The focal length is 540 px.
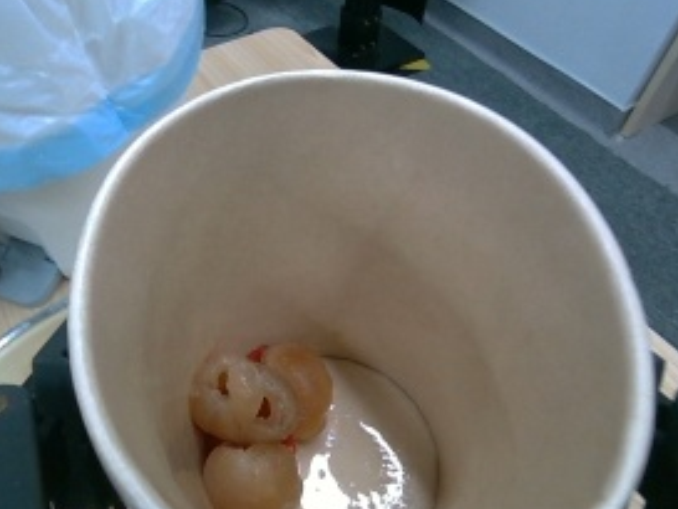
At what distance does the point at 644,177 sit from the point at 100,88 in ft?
4.795

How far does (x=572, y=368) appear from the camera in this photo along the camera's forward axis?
0.276ft

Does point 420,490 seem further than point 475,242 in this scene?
Yes

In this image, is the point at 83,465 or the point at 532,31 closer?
the point at 83,465

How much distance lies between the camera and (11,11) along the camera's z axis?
0.228m

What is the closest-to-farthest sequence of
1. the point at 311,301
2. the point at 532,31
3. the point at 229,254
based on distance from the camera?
1. the point at 229,254
2. the point at 311,301
3. the point at 532,31

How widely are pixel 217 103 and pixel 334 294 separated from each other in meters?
0.077

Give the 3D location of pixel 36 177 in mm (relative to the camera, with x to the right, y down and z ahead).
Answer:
(-166, -43, 280)

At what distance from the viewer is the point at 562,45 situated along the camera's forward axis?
155.6 centimetres

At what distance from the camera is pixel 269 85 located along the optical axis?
90 millimetres

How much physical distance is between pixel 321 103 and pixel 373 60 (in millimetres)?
1699

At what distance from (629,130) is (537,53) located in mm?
334

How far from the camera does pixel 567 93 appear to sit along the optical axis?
5.219 ft

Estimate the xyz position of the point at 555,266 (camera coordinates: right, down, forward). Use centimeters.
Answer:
(3.3, 0.2, 8.8)

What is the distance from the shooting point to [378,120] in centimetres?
9.8

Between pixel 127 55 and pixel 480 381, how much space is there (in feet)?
0.862

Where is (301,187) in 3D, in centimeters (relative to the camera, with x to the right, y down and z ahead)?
(-0.8, -1.4, 11.5)

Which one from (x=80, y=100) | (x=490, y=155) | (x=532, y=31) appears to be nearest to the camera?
(x=490, y=155)

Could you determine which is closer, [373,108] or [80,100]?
[373,108]

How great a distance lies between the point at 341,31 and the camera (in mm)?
1678

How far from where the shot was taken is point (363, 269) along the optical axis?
0.140 m

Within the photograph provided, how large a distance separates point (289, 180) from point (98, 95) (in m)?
0.229

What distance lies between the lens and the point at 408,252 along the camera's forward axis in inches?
4.90
